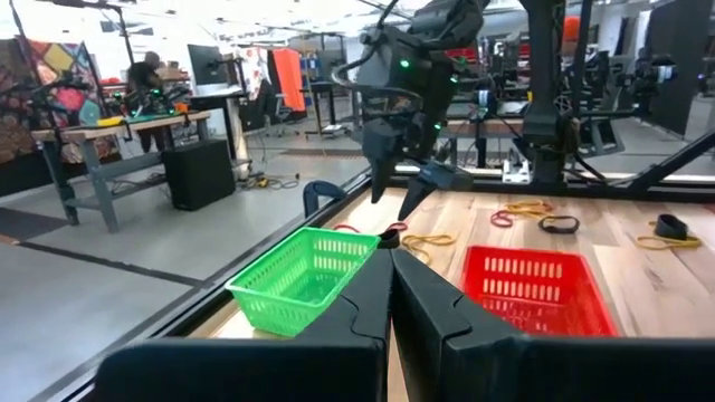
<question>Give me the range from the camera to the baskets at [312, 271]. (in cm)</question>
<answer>Approx. 47.1 cm</answer>
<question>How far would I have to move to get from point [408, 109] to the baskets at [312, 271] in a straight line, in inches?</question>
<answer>Approx. 9.3 in</answer>
